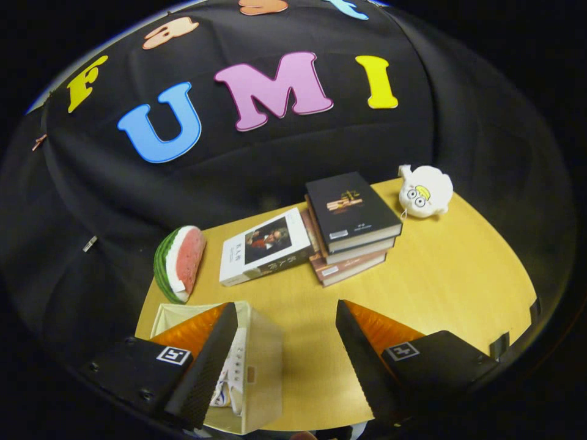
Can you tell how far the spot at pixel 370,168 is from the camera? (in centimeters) That's 79.8cm.
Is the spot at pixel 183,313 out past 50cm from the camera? no
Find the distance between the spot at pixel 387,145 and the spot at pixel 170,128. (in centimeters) 86.7cm or so.
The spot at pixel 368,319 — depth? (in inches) 4.2in from the camera.
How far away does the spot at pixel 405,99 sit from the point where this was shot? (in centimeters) It's about 62.0cm away.
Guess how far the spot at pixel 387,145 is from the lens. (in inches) 29.4in, roughly.
